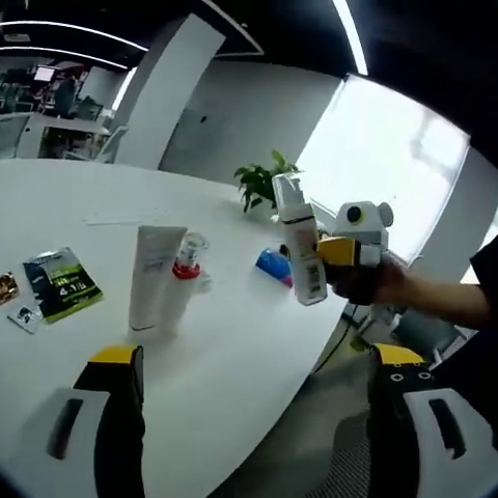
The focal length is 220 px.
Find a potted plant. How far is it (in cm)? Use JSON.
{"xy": [254, 176], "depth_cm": 106.2}
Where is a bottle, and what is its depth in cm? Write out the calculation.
Position in the image: (296, 212)
Edges: (287, 173), (315, 302)
Apparent span = sqrt((315 - 287)^2 + (302 - 173)^2) = 132 px
Actual span ≈ 12.1 cm
Depth = focal length * actual span / apparent span = 220 * 12.1 / 132 = 20.2 cm
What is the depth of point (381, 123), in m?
1.973
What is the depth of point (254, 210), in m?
1.081
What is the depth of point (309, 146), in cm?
245.9
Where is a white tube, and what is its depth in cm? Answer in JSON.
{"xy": [157, 248], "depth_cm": 21.3}
